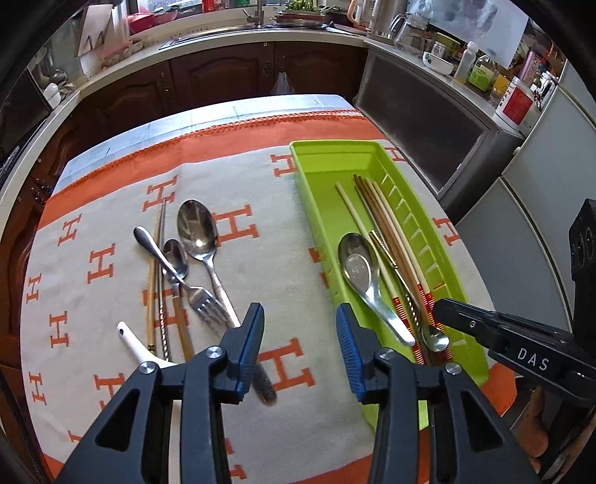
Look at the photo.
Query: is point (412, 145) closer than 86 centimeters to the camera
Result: Yes
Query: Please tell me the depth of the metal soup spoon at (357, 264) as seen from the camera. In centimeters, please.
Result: About 20.8 centimeters
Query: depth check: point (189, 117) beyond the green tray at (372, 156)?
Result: Yes
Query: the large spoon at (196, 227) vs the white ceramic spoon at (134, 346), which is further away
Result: The large spoon
